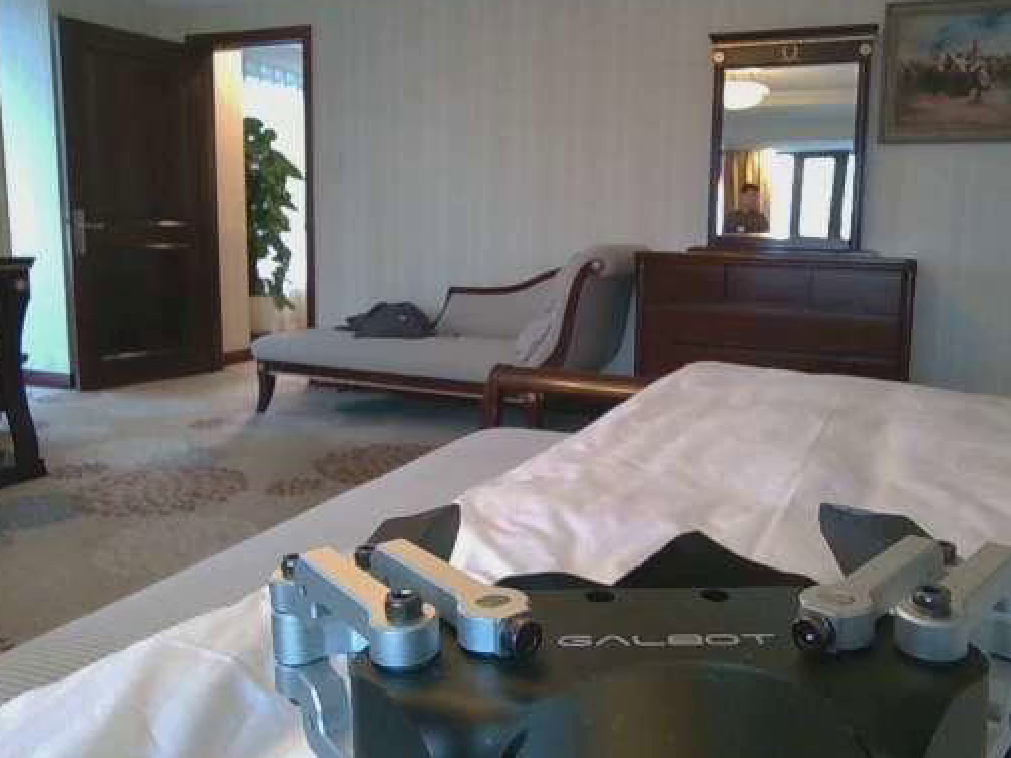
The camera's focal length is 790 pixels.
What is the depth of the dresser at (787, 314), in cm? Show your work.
Real size ≈ 110.4 cm
Edges: (636, 312), (910, 316)
Size in pixels = √((910 − 636)² + (316 − 312)²) = 274 px
Distance = focal length × real size ÷ size in pixels = 790 × 110.4 ÷ 274 = 318.3 cm
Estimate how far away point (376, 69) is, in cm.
418.1
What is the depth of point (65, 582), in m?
1.995
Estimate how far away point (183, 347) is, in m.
4.675
